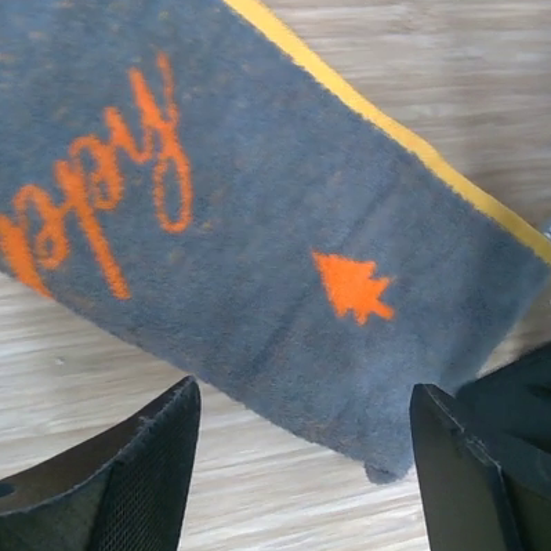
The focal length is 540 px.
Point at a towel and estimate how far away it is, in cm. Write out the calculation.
Location: (152, 158)
Edge pixels: (108, 330), (281, 23)
Size in the image = sqrt((281 - 108)**2 + (330 - 23)**2) = 352 px
True size ~ 13.4 cm
Depth = focal length * true size / size in the image = 540 * 13.4 / 352 = 20.6 cm
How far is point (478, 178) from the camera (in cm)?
24.3
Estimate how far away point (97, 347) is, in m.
0.21
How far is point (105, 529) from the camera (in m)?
0.08
